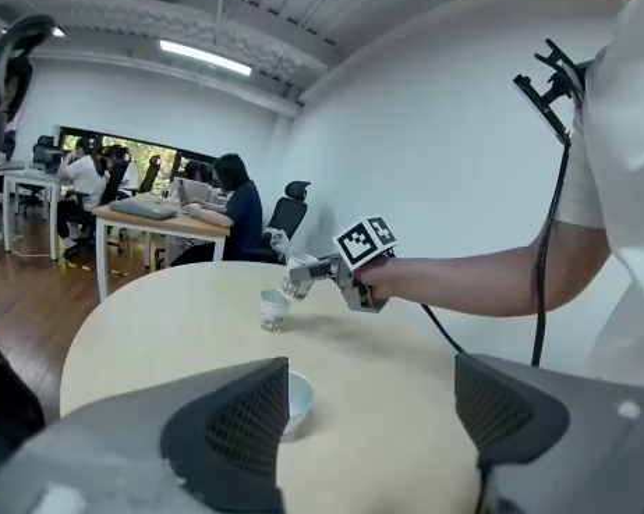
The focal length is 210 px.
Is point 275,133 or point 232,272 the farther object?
point 275,133

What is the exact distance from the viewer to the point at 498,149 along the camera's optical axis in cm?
61.4

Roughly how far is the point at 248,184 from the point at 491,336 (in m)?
1.664

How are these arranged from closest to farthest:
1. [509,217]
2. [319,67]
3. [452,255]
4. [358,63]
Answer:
[509,217] < [452,255] < [358,63] < [319,67]

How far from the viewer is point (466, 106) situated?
0.733m

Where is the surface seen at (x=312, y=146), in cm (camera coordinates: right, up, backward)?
(-13.6, 124.8, -224.5)

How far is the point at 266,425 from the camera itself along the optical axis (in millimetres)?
72

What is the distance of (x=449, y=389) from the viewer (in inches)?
14.92

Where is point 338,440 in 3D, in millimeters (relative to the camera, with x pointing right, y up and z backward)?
(12, -273, -258)

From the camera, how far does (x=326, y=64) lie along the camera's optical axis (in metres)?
2.013

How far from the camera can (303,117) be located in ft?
9.153

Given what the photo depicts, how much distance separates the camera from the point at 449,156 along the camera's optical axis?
32.35 inches

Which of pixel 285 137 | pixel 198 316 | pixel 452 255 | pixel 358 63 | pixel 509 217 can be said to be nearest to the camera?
pixel 198 316

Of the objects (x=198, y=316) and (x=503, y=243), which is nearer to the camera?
(x=198, y=316)

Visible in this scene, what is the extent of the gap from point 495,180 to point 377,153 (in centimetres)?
83.3

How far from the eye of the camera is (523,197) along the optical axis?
21.04 inches

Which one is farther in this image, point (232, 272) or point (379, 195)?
point (379, 195)

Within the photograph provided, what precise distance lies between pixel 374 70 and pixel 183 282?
2091 mm

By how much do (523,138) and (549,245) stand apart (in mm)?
746

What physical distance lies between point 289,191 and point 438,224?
1.326 metres

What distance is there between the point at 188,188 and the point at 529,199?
2.245 metres

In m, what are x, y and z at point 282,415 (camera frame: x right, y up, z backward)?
(-0.021, -0.072, -0.084)

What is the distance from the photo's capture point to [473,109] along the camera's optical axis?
0.702 metres
